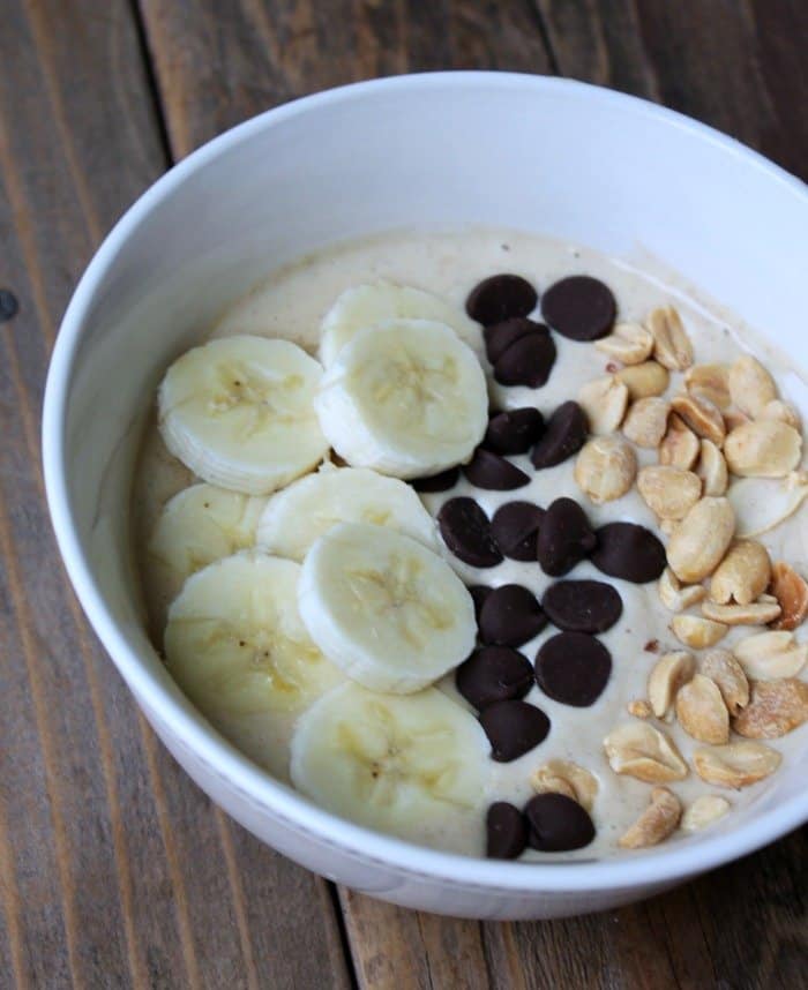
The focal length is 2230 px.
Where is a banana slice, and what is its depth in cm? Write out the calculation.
Pixel: (246, 652)
Endpoints: (223, 560), (281, 774)
Apparent span = √((281 - 223)² + (774 - 560)²) = 222 px
True span ≈ 4.0 cm
Distance from the camera = focal length × true span / apparent span = 2230 × 4.0 / 222 = 40.2 cm
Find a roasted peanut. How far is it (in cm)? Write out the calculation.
Pixel: (735, 763)
Endpoints: (694, 765), (780, 760)
Apparent span = √((780 - 694)² + (765 - 760)²) = 86 px
True span ≈ 1.5 cm
Distance from the camera = focal length × true span / apparent span = 2230 × 1.5 / 86 = 38.9 cm
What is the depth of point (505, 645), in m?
0.405
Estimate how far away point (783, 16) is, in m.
0.509
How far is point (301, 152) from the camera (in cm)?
43.1
